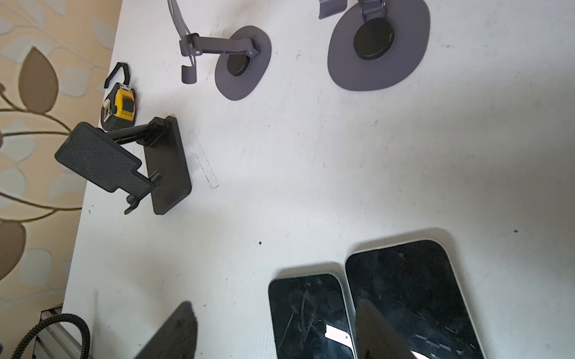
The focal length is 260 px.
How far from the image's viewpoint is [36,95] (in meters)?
0.459

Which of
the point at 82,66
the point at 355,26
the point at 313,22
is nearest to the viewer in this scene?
the point at 355,26

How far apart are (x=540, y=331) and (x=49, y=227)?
0.693m

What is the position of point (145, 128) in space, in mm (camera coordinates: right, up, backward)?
(-189, 64, -337)

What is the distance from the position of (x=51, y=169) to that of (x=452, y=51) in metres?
0.654

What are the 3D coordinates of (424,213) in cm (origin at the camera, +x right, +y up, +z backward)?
(9.6, -2.2, -19.1)

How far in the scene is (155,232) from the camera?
351 millimetres

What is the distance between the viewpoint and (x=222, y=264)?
0.282m

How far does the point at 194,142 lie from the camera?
331 mm

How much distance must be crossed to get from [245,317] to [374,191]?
16.7 cm

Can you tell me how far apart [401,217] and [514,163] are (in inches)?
2.89

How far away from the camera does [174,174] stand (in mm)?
333

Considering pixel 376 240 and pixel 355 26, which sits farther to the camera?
pixel 355 26

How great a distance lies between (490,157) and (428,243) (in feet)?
0.215

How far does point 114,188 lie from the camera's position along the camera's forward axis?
30.0 cm

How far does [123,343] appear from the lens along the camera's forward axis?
35.7 centimetres

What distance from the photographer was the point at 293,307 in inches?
8.82

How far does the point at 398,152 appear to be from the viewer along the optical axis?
20.5 cm

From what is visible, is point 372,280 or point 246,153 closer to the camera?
point 372,280

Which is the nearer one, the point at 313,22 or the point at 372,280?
the point at 372,280

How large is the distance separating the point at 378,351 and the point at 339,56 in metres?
0.223

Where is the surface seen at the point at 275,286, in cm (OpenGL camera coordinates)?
(-1.1, -8.7, -23.5)

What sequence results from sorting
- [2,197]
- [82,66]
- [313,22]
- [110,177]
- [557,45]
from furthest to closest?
[82,66]
[2,197]
[110,177]
[313,22]
[557,45]
